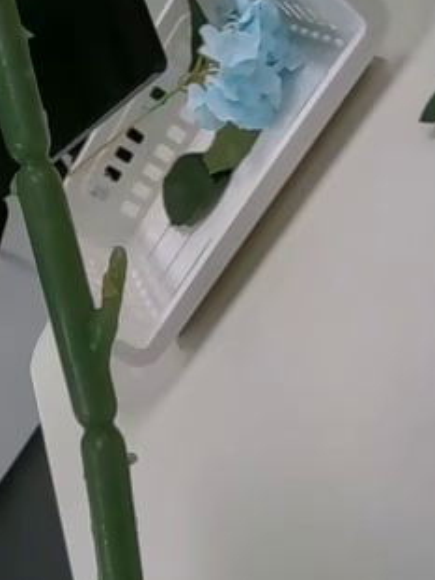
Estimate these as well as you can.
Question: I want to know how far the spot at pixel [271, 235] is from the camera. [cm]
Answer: Approximately 67.1 cm.

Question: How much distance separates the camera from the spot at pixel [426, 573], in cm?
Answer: It's roughly 38.9 cm from the lens.

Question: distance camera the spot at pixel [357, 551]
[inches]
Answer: Estimated at 17.0 in.

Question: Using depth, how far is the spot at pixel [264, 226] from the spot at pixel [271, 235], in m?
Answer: Somewhere around 0.020 m.

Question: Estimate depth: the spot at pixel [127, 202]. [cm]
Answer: 87.7 cm.

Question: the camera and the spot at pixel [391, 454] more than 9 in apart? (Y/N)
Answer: Y

